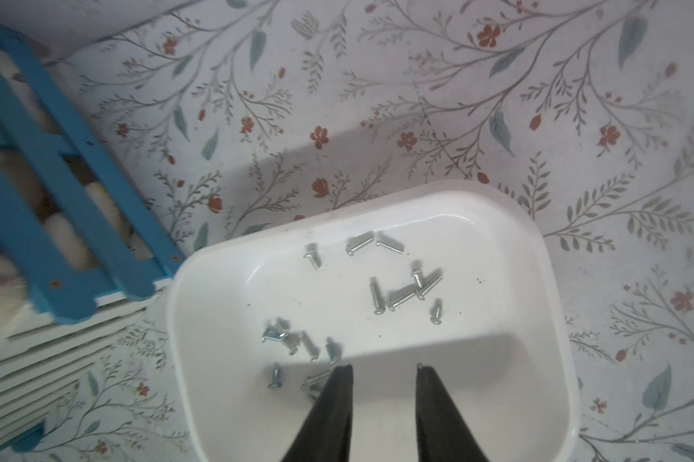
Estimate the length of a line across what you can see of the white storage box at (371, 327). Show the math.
Physical size ~ 24.7 cm
Edges: (167, 327), (565, 327)
Size in the image = 565 - 167 = 398 px
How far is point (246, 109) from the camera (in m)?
0.241
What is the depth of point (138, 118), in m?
0.266
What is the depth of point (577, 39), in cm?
18.6
